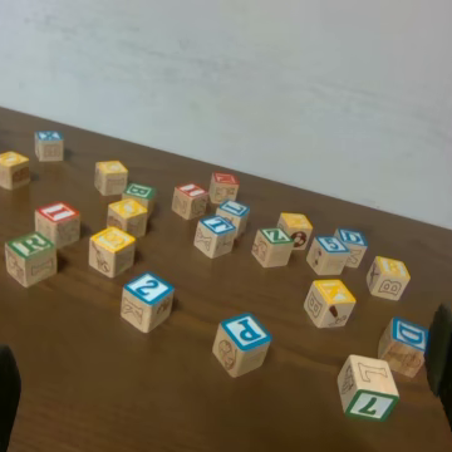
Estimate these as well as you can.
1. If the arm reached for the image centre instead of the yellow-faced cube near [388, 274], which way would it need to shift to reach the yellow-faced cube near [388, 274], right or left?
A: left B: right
B: right
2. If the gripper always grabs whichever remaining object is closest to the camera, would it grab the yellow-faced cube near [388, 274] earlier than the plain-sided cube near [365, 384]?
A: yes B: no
B: no
